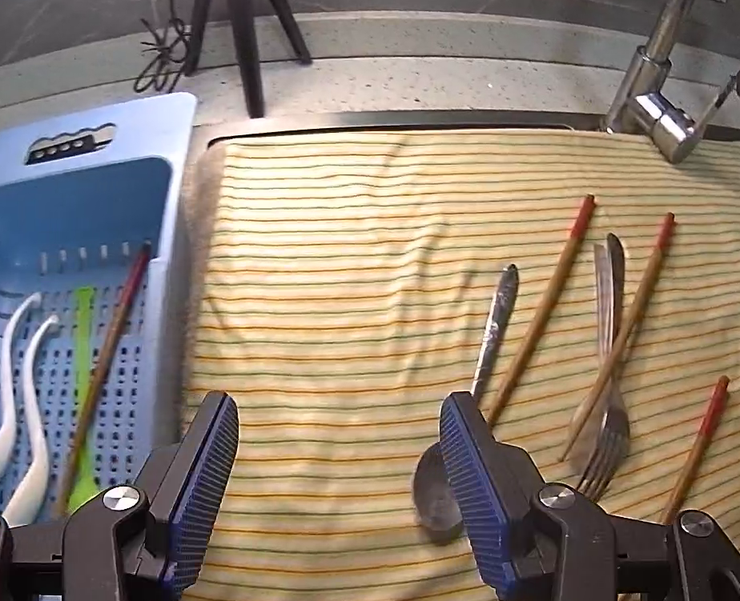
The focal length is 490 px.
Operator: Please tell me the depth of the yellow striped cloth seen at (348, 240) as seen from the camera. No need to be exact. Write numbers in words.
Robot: Two hundred ninety-eight millimetres.
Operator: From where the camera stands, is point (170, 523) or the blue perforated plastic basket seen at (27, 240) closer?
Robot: Point (170, 523).
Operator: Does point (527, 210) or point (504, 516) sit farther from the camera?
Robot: Point (527, 210).
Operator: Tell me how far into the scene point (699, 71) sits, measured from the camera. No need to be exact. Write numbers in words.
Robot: Four hundred ninety-eight millimetres.
